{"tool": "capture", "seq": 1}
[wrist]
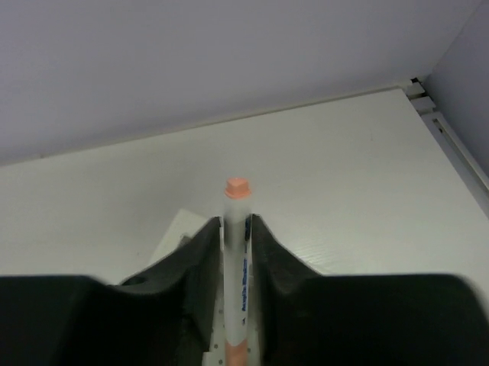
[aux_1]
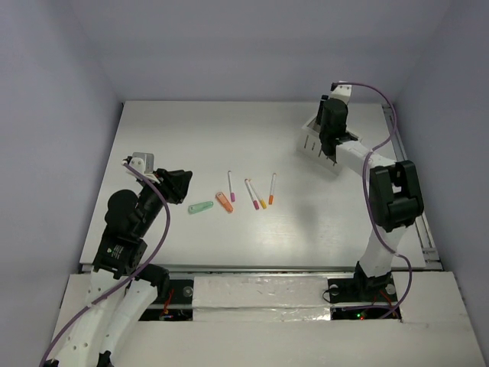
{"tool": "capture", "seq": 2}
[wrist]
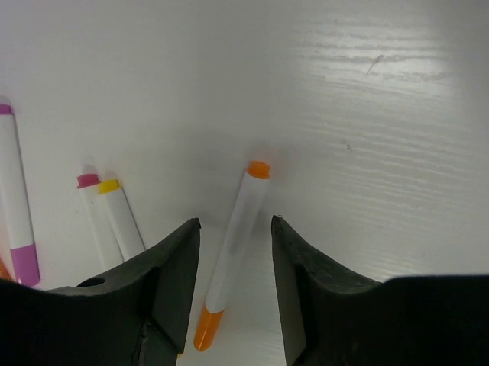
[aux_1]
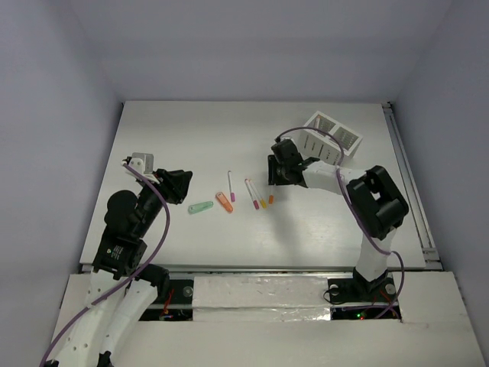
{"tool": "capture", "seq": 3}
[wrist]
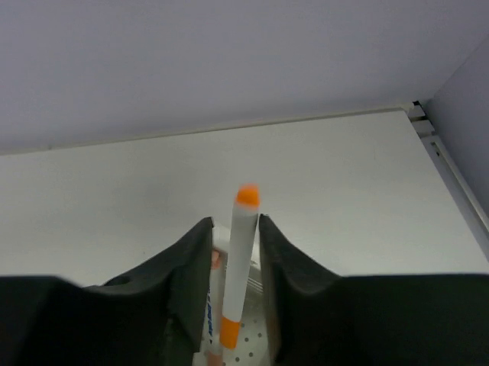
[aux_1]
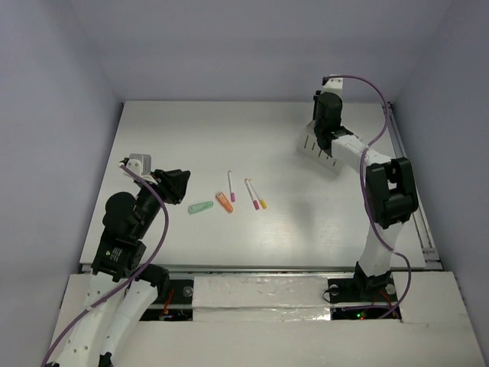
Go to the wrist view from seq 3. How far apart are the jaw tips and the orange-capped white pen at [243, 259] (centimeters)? 2.9
